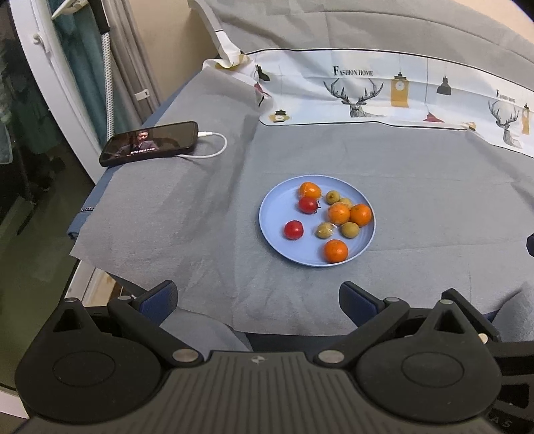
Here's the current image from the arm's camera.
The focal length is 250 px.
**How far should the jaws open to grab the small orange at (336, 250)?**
3.6 cm wide.

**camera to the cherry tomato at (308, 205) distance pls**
The camera is 41.1 cm from the cherry tomato at (308, 205).

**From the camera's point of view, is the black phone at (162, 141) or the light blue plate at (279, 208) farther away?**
the light blue plate

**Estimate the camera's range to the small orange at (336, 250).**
Its depth is about 34.3 cm.

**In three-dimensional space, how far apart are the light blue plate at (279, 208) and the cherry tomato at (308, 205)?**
About 5.2 cm apart.

